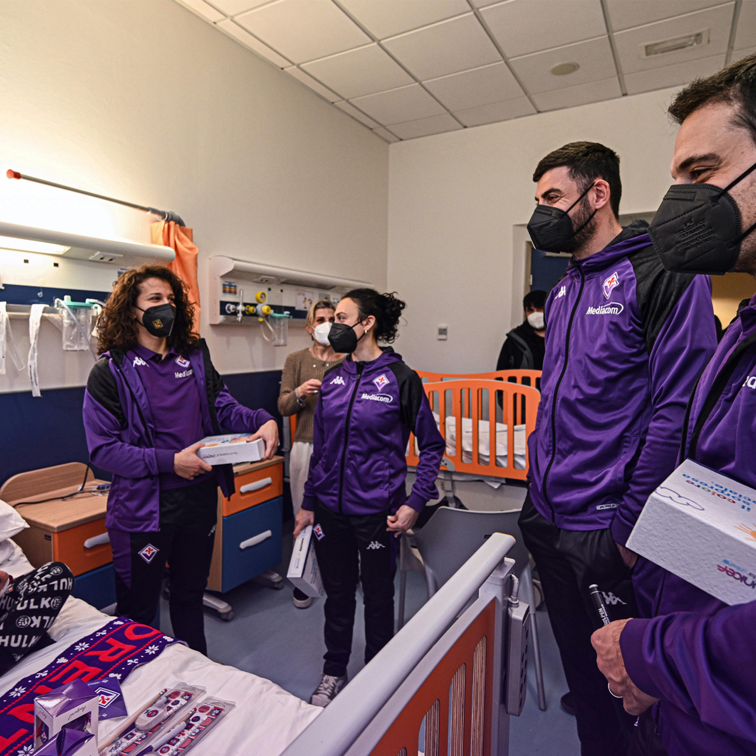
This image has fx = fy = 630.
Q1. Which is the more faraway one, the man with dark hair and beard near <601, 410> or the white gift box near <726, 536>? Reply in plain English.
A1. Farther: the man with dark hair and beard

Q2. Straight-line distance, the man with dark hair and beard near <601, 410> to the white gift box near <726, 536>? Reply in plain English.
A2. roughly 59 cm

